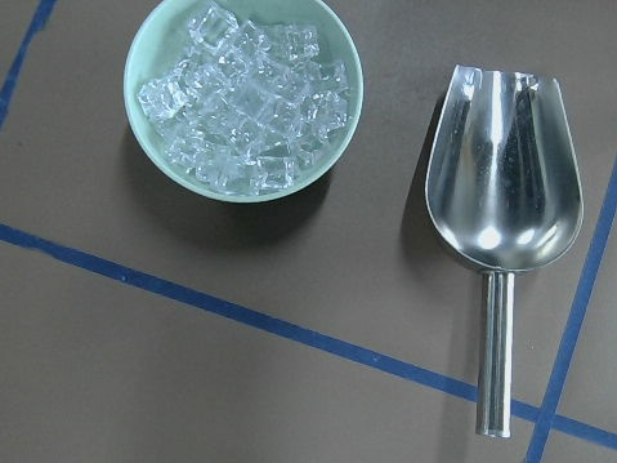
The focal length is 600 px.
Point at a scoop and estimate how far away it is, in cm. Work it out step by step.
Position in the image: (504, 203)
Edge pixels: (503, 72), (503, 436)
Size in pixels = 436 − 72 = 364 px
Real size ≈ 23.6 cm
Depth = focal length × real size ÷ size in pixels = 600 × 23.6 ÷ 364 = 38.9 cm
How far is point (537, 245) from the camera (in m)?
0.363
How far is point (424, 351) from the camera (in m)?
0.390
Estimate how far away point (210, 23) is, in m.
0.361
